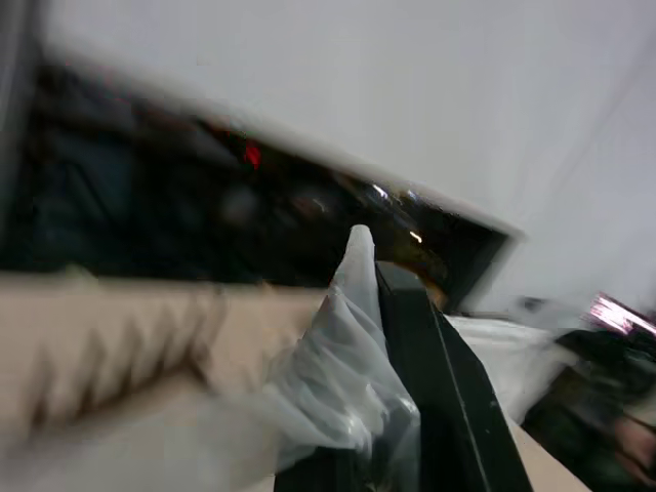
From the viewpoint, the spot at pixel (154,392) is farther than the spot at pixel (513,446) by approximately 32.1 cm.
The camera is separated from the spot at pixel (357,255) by 9.2 cm.
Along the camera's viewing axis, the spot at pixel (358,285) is 8.2 cm out.
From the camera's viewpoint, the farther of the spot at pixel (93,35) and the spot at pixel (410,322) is the spot at pixel (93,35).
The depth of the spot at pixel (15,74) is 48.9 cm.
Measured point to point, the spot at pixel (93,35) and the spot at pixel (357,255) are 60.7 cm apart.
